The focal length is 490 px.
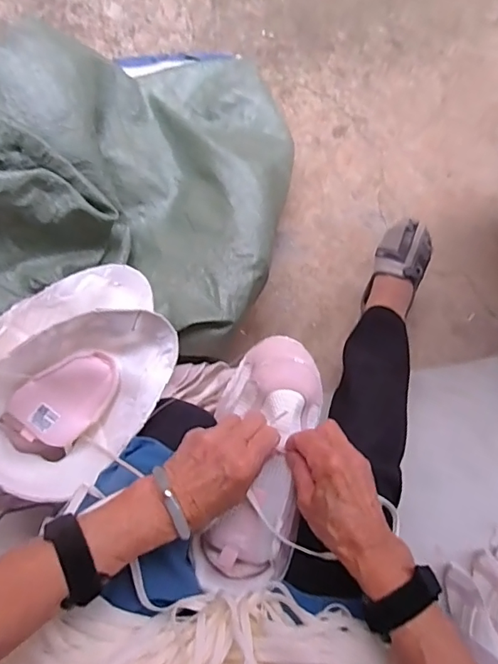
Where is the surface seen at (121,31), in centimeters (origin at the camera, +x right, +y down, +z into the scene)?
(-29.1, -68.6, 112.8)

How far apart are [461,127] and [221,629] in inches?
40.14

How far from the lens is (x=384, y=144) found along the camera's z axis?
101.4cm

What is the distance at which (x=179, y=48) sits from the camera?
1.124m

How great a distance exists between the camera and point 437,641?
13.88 inches

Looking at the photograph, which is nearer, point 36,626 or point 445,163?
point 36,626

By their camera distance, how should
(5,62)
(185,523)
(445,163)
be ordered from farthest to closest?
(445,163) > (5,62) > (185,523)

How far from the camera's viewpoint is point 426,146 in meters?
1.011

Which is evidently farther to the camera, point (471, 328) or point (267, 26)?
point (267, 26)

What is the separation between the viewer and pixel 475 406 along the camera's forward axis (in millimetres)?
868

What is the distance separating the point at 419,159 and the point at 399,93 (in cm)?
16.9

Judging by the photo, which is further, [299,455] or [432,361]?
[432,361]

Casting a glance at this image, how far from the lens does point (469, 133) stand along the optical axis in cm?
102.6

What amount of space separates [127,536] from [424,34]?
120.7cm

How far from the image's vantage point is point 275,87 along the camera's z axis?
3.530 ft

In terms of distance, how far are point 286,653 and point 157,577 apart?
5.13 inches

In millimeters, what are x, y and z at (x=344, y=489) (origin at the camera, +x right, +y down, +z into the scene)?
(77, 128, 402)

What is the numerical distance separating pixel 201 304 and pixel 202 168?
243 millimetres

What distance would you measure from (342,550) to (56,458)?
33.8 cm

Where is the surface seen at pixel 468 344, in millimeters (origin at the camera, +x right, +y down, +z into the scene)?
(399, 22, 900)

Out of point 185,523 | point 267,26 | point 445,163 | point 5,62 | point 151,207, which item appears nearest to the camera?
point 185,523

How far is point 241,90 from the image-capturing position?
92.3cm

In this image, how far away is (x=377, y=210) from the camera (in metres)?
0.981
